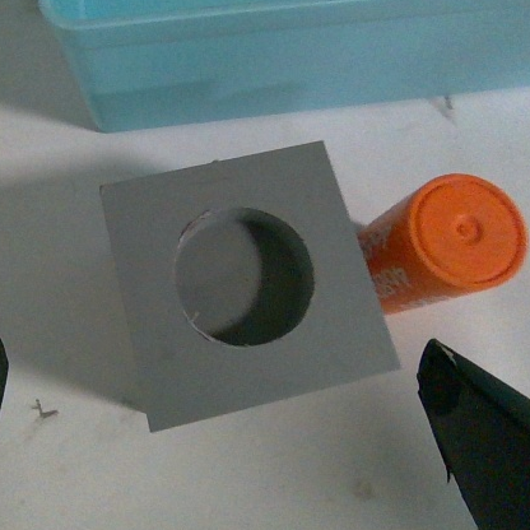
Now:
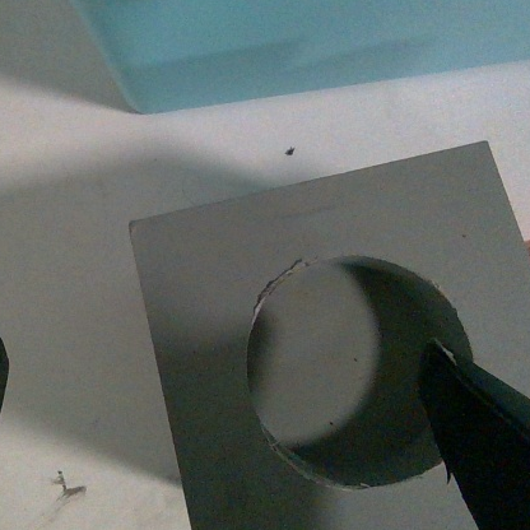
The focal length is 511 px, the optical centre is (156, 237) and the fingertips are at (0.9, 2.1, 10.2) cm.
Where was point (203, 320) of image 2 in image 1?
[146, 247]
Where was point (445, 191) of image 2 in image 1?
[296, 170]
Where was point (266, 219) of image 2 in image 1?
[187, 185]
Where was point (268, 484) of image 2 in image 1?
[187, 347]
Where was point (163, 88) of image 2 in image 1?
[121, 112]
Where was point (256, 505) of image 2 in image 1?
[180, 360]
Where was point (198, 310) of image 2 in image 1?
[143, 240]
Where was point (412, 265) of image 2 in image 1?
[276, 213]
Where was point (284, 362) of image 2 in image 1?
[200, 281]
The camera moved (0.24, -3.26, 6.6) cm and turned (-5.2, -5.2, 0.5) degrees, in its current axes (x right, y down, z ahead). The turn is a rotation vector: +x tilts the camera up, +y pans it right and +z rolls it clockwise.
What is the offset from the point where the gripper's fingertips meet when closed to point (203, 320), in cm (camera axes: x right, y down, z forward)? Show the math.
In image 1: (146, 247)
Lens distortion: small
With the camera's turn undone = (146, 247) rotated by (5.2, 5.2, -0.5) degrees = (192, 200)
Disparity in y = 200 - 320 = -120 px
Pixels from centre = 200 - 237 = -37 px
Depth = (focal length * move down - pixels from centre * move ahead) / disparity = (511 * (-3.26) - (-37) * 6.6) / (-120) = (-1665.86 - (-244.2)) / (-120) = -1421.66 / (-120) = 11.8 cm
Right of the camera = (x - centre x) * depth / focal length = (203 - 156) * 11.8 / 511 = 1.1 cm
Down from the camera = (y - centre y) * depth / focal length = (320 - 237) * 11.8 / 511 = 1.9 cm
Offset = (right, down, depth) - fingertips = (1.1, 1.9, 11.8) - (0.9, 2.1, 10.2) = (0.2, -0.2, 1.6) cm
Between the fingers? no
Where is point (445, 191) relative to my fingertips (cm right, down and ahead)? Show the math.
In image 1: (296, 170)
Lens distortion: small
With the camera's turn undone = (296, 170) rotated by (5.2, 5.2, -0.5) degrees = (349, 118)
Disparity in x = 349 - 445 = -96 px
Pixels from centre = 349 - 156 = 193 px
Depth = (focal length * move right - pixels from centre * move ahead) / disparity = (511 * 0.24 - 193 * 6.6) / (-96) = (122.64 - 1273.8) / (-96) = -1151.16 / (-96) = 12.0 cm
Right of the camera = (x - centre x) * depth / focal length = (445 - 156) * 12.0 / 511 = 6.8 cm
Down from the camera = (y - centre y) * depth / focal length = (191 - 237) * 12.0 / 511 = -1.1 cm
Offset = (right, down, depth) - fingertips = (6.8, -1.1, 12.0) - (0.9, 2.1, 10.2) = (5.9, -3.2, 1.8) cm
Between the fingers? no
